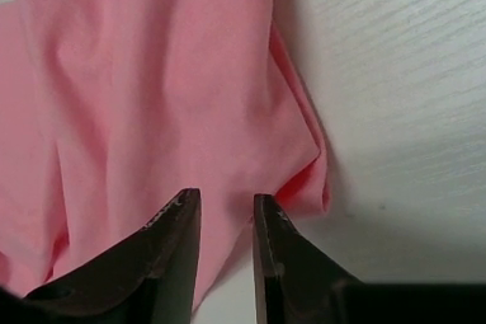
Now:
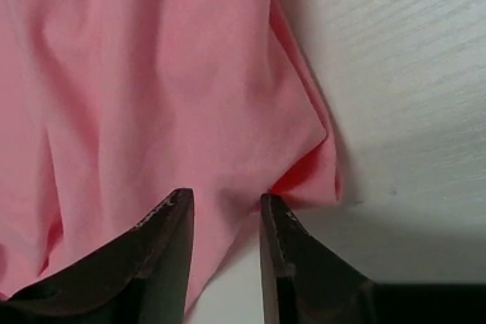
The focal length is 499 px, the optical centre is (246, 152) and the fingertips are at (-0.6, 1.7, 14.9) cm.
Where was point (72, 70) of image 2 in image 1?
[83, 89]
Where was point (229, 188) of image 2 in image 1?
[228, 201]
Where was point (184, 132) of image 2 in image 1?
[188, 149]
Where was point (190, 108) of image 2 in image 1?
[195, 127]
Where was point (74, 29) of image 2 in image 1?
[86, 51]
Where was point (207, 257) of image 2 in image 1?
[208, 266]
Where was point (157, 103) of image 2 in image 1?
[164, 121]
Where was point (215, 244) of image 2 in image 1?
[215, 254]
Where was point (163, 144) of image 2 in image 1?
[168, 159]
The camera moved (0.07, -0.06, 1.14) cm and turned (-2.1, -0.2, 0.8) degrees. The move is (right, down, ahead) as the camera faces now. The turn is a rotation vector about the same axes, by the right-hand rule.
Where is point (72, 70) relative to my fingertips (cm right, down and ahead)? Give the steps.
Match in image 1: (83, 89)
Lens distortion: small
Without the rotation = (83, 89) rotated by (2.1, 0.2, -0.8) degrees = (83, 73)
Shift in x = 83 − 72 = 11 px
Pixels from centre = 83 − 246 = -163 px
Depth = (focal length × move right − pixels from centre × move ahead) / shift = (499 × 0.07 − (-163) × 1.14) / 11 = (34.93 − (-185.82)) / 11 = 220.75 / 11 = 20.1 cm
Right of the camera = (x − centre x) × depth / focal length = (72 − 246) × 20.1 / 499 = -7.0 cm
Down from the camera = (y − centre y) × depth / focal length = (70 − 152) × 20.1 / 499 = -3.3 cm
Offset = (right, down, depth) − fingertips = (-7.0, -3.3, 20.1) − (-0.6, 1.7, 14.9) = (-6.4, -5.0, 5.2) cm
Between the fingers? no
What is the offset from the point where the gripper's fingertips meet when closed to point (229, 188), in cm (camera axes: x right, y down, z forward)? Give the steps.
Match in image 1: (228, 201)
Lens distortion: small
Without the rotation = (228, 201) rotated by (2.1, 0.2, -0.8) degrees = (230, 183)
Shift in y = 183 − 188 = -5 px, too small to triangulate
Depth ≈ 15.7 cm
Right of the camera = (x − centre x) × depth / focal length = (229 − 246) × 15.7 / 499 = -0.5 cm
Down from the camera = (y − centre y) × depth / focal length = (188 − 152) × 15.7 / 499 = 1.1 cm
Offset = (right, down, depth) − fingertips = (-0.5, 1.1, 15.7) − (-0.6, 1.7, 14.9) = (0.1, -0.6, 0.8) cm
Between the fingers? maybe
